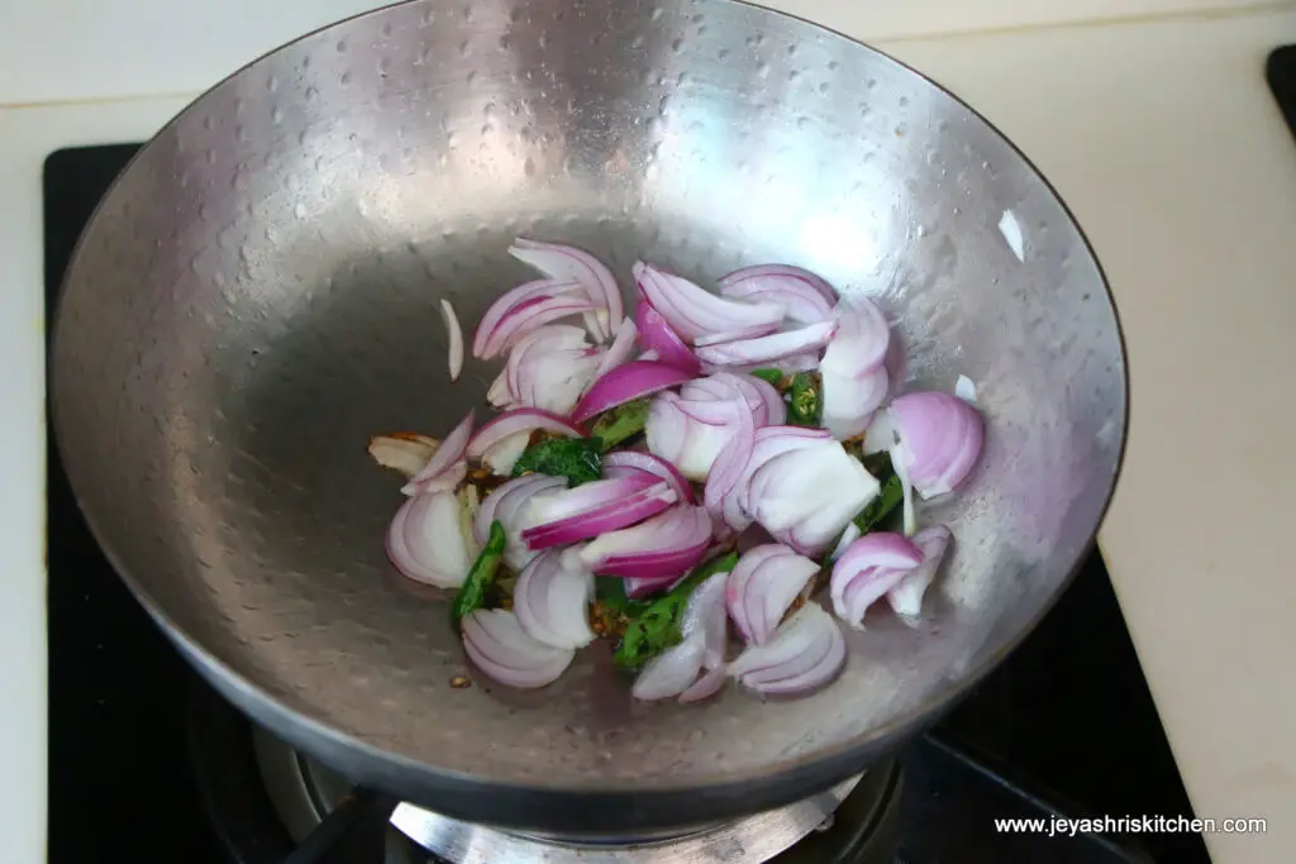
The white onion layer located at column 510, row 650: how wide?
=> 1.5 cm.
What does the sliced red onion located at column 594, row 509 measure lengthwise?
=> 4.0 cm.
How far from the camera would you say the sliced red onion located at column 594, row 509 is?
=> 46.1 cm.
